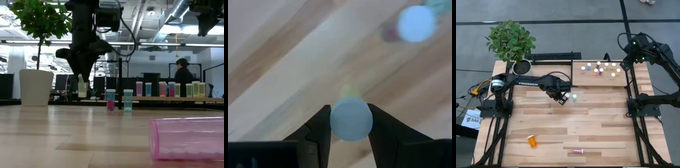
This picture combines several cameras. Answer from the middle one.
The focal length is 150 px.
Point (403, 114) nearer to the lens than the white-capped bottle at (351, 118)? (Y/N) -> N.
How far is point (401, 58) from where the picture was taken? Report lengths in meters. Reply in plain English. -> Point (401, 58) appears at a camera distance of 0.18 meters.
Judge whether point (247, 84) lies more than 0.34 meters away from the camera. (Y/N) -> N.
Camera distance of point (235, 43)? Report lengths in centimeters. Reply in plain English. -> Point (235, 43) has a depth from the camera of 18 centimeters.
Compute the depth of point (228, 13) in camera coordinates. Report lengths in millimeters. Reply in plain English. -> Point (228, 13) appears at a camera distance of 172 millimeters.
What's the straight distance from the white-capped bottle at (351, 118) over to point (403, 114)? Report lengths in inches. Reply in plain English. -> The estimated distance from point (403, 114) to the white-capped bottle at (351, 118) is 5 inches.
